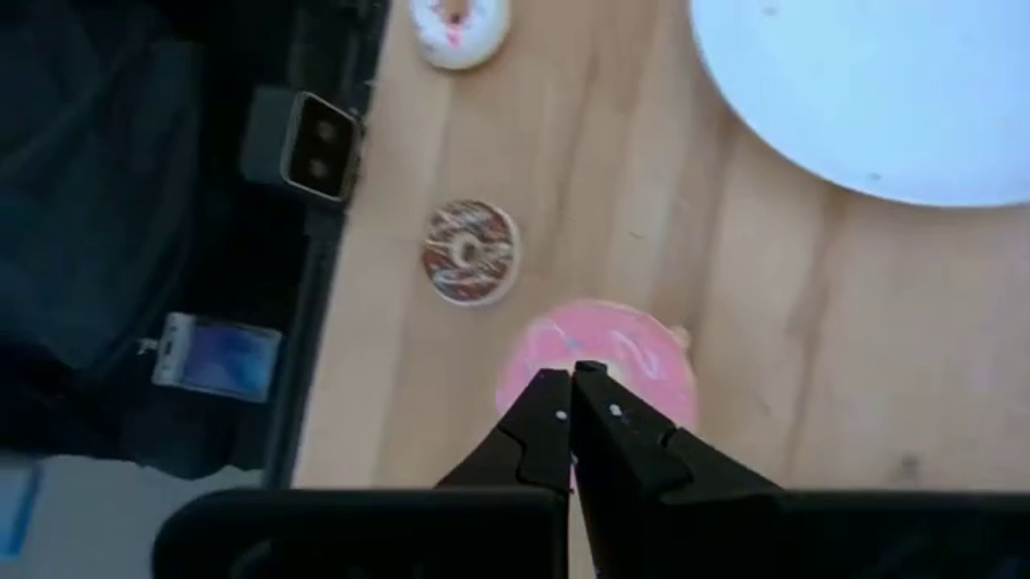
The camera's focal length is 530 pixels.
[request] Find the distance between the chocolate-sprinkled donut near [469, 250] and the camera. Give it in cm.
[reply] 24.0
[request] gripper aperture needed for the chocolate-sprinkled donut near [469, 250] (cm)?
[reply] 4.6
